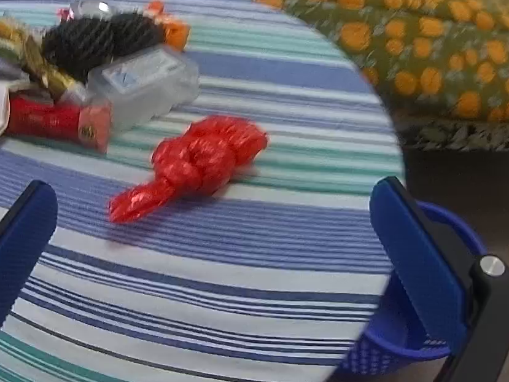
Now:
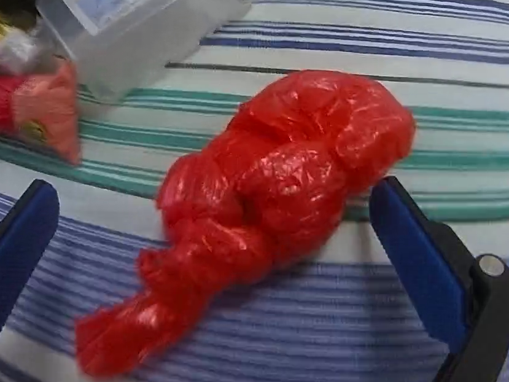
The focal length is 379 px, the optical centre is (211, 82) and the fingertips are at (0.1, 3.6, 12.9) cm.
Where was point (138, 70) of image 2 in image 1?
[138, 117]
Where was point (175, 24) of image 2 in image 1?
[158, 98]
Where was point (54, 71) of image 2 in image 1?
[102, 104]
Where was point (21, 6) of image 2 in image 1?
[80, 73]
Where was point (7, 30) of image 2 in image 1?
[73, 82]
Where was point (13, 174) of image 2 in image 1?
[65, 156]
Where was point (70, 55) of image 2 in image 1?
[109, 99]
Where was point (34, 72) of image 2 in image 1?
[88, 105]
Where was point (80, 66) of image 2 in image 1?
[113, 106]
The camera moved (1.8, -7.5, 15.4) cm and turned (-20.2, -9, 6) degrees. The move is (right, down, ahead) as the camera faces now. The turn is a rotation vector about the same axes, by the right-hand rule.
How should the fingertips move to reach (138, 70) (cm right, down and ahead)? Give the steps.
In image 1: (138, 117)
Lens distortion: small
Corrected for the turn = (138, 117) rotated by (20.2, 9, -6) degrees = (195, -14)
Parallax in y = -14 - 70 = -84 px
Pixels from centre = -14 - 82 = -96 px
Depth = (focal length × move down - pixels from centre × move ahead) / parallax = (379 × (-7.5) - (-96) × 15.4) / (-84) = (-2842.5 - (-1478.4)) / (-84) = -1364.1 / (-84) = 16.2 cm
Right of the camera = (x - centre x) × depth / focal length = (138 - 211) × 16.2 / 379 = -3.1 cm
Down from the camera = (y - centre y) × depth / focal length = (70 - 82) × 16.2 / 379 = -0.5 cm
From the fingertips = (right, down, depth) - fingertips = (-3.1, -0.5, 16.2) - (0.1, 3.6, 12.9) = (-3.2, -4.1, 3.3) cm
Between the fingers? no
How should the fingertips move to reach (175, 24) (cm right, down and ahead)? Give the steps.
In image 1: (158, 98)
Lens distortion: small
Corrected for the turn = (158, 98) rotated by (20.2, 9, -6) degrees = (212, -36)
Parallax in y = -36 - 24 = -60 px
Pixels from centre = -36 - 82 = -118 px
Depth = (focal length × move down - pixels from centre × move ahead) / parallax = (379 × (-7.5) - (-118) × 15.4) / (-60) = (-2842.5 - (-1817.2)) / (-60) = -1025.3 / (-60) = 17.1 cm
Right of the camera = (x - centre x) × depth / focal length = (175 - 211) × 17.1 / 379 = -1.6 cm
Down from the camera = (y - centre y) × depth / focal length = (24 - 82) × 17.1 / 379 = -2.6 cm
From the fingertips = (right, down, depth) - fingertips = (-1.6, -2.6, 17.1) - (0.1, 3.6, 12.9) = (-1.7, -6.2, 4.2) cm
Between the fingers? no
